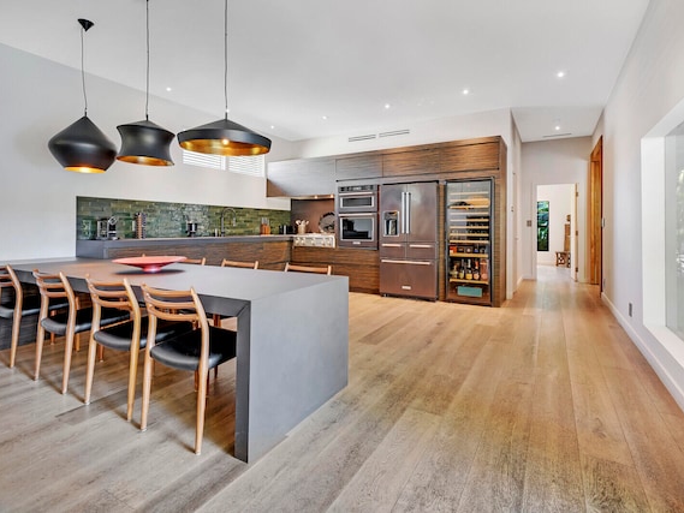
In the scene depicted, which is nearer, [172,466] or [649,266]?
[172,466]

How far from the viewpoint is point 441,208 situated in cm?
552

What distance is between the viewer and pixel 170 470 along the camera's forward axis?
173 centimetres

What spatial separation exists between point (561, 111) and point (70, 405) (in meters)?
6.89

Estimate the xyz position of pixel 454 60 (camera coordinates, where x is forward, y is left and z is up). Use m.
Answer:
(4.09, -1.26, 2.18)

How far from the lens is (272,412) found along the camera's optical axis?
1.91 meters

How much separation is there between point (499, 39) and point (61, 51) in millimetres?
4516

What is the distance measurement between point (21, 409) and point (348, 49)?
4.01 metres

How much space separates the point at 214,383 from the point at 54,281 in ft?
5.01

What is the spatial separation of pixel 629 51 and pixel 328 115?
4.01m

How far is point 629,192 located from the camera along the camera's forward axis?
369 cm

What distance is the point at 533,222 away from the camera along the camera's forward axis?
8.04 metres

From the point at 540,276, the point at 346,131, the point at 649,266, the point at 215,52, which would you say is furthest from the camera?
the point at 540,276

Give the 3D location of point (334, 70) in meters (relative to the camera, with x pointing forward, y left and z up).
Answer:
(4.42, 0.08, 2.21)

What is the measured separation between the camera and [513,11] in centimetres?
315

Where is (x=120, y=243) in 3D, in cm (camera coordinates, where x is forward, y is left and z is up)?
(435, 251, 15)

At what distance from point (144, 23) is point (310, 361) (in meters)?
3.44

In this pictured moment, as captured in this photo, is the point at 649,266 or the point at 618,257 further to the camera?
the point at 618,257

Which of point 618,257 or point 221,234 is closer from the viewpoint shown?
point 618,257

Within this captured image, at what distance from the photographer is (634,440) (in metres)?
1.87

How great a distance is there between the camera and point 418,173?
567 centimetres

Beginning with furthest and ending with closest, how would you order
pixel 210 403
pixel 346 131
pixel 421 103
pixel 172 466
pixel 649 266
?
1. pixel 346 131
2. pixel 421 103
3. pixel 649 266
4. pixel 210 403
5. pixel 172 466

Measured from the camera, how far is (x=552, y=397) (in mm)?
2385
